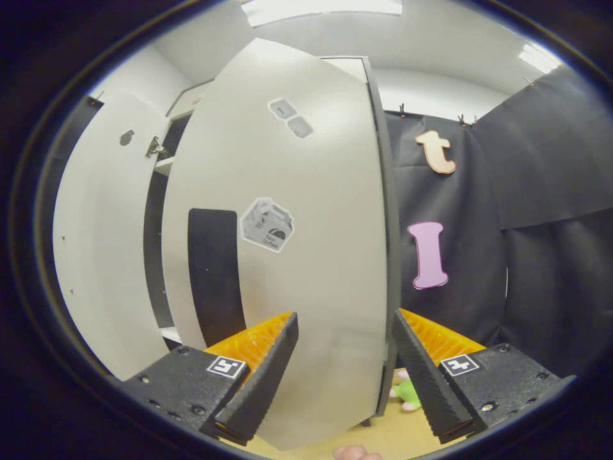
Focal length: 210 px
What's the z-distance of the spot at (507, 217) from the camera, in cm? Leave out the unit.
59.0
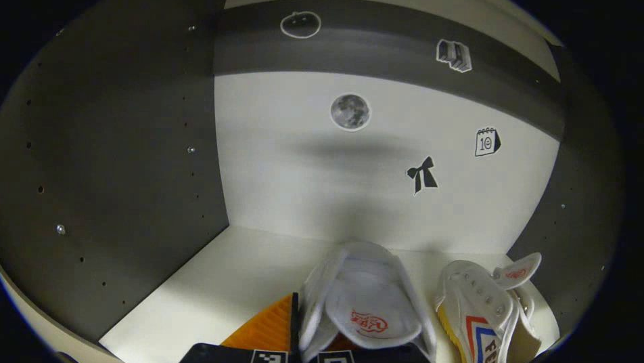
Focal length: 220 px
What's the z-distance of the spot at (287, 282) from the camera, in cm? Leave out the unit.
20.8
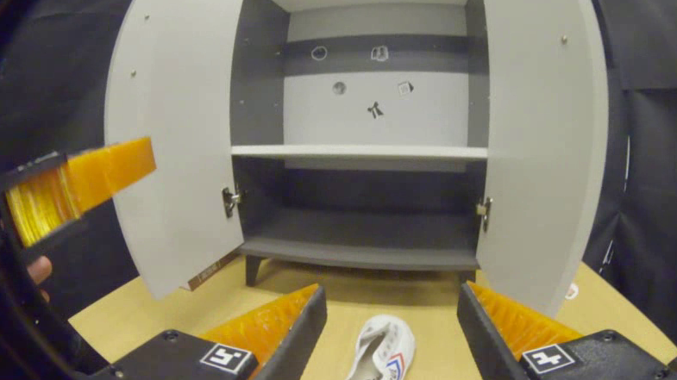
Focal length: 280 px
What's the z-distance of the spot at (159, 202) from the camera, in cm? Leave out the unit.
33.2
